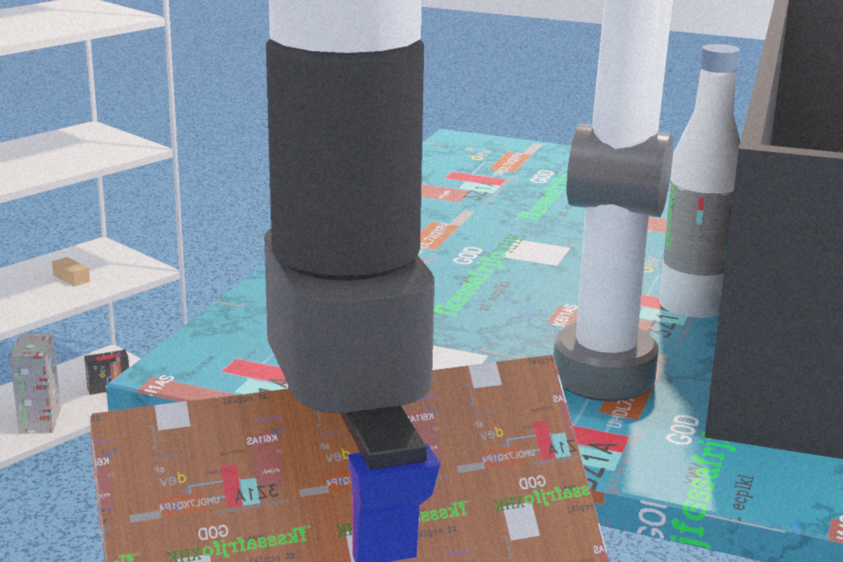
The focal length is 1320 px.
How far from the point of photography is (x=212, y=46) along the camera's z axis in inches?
205.53

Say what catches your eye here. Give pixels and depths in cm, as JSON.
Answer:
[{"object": "bottle", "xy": [702, 192], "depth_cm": 110.6}]

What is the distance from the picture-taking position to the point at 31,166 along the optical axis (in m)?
2.293

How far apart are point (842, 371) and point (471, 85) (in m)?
3.905

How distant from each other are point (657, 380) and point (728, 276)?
0.158 metres

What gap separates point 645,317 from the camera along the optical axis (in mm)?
1150

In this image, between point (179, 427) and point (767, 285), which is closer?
point (179, 427)

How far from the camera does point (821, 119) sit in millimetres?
1428

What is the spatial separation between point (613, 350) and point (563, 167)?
0.553 metres

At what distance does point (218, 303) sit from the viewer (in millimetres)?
1161

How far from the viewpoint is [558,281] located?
121.9cm

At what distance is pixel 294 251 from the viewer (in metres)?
0.421

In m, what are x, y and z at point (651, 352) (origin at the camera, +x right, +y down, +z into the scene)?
(0.176, 0.055, 1.010)

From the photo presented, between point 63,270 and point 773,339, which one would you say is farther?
point 63,270

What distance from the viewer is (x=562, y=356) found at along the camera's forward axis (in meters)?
1.013

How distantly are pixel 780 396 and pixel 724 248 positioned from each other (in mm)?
227

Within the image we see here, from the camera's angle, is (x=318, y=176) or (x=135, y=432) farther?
(x=135, y=432)

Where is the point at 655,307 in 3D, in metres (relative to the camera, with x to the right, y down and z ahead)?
(0.208, 0.024, 1.169)
